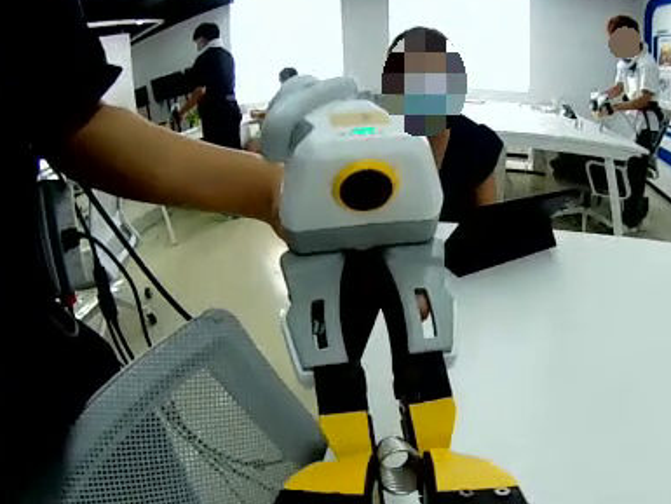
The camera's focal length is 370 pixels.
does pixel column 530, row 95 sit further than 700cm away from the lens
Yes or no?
No
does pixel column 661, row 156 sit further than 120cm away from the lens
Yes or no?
Yes
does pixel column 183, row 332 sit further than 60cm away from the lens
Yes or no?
No
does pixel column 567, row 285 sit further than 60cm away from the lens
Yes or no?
No
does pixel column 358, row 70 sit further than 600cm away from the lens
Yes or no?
No
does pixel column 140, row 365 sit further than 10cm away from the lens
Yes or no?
Yes
